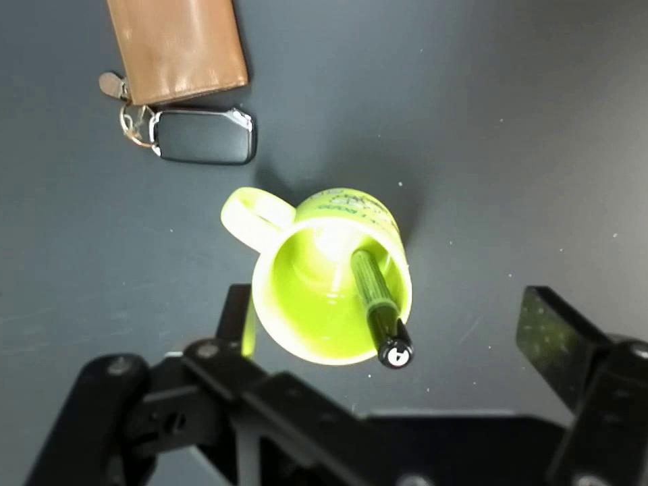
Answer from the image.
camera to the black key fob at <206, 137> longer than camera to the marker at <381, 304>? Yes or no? yes
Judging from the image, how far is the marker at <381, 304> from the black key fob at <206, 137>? 6.7 inches
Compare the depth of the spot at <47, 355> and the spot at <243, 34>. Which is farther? the spot at <47, 355>
